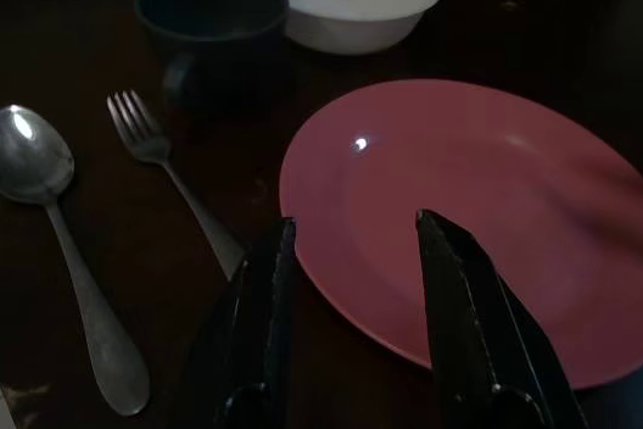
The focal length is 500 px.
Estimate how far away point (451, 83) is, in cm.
34.5
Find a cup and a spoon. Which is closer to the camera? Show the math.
Cup: at (214, 22), depth ≈ 36.3 cm
Spoon: at (31, 167), depth ≈ 28.5 cm
Comparison: 28.5 < 36.3
Closer to the camera: spoon
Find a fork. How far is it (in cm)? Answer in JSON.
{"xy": [138, 131], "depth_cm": 31.7}
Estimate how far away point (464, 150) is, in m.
0.318
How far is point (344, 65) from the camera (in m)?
0.394
